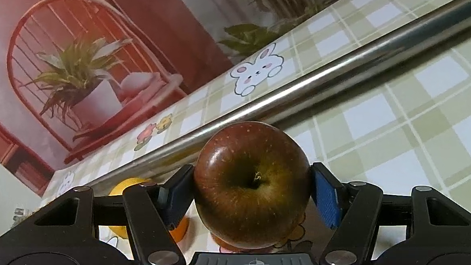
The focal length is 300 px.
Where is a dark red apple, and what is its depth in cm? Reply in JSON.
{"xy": [252, 175], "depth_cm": 12.5}
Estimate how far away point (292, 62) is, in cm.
33.3
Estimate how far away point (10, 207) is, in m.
1.01
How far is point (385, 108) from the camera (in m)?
0.21
